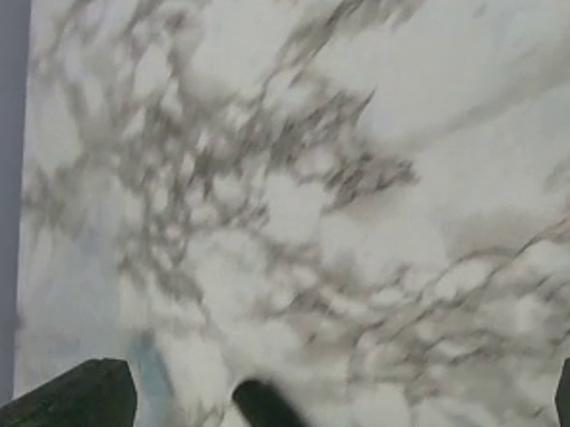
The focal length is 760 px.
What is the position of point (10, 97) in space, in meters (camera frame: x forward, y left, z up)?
(0.839, 0.283, 0.119)

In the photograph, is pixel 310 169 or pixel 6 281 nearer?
pixel 310 169

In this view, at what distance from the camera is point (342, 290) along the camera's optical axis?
0.404 m

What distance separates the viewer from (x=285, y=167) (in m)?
0.452

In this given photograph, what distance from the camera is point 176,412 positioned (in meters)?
0.535

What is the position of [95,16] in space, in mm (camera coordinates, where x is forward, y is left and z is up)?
(680, 158, 166)

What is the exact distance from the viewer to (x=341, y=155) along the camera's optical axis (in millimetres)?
412

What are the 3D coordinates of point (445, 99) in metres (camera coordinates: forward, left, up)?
(0.355, -0.076, 0.053)

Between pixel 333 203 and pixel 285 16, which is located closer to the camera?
pixel 333 203

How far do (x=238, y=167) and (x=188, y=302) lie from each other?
0.349 feet

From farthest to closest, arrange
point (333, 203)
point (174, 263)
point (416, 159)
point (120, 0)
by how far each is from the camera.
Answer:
point (120, 0)
point (174, 263)
point (333, 203)
point (416, 159)

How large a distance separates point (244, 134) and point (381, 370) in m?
0.185

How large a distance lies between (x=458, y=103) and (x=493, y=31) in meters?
0.035

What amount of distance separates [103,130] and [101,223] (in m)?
0.077

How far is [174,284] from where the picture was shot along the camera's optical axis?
548 millimetres

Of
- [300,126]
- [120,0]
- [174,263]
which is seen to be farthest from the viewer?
[120,0]

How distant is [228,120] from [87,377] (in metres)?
0.381

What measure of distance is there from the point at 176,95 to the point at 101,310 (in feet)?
0.648

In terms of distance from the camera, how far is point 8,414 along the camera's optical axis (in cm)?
11.3

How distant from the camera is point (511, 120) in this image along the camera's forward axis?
0.324 meters

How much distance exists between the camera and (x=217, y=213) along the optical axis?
50.8cm

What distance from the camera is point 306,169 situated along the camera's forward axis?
0.435 meters

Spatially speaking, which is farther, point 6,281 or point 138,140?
point 6,281
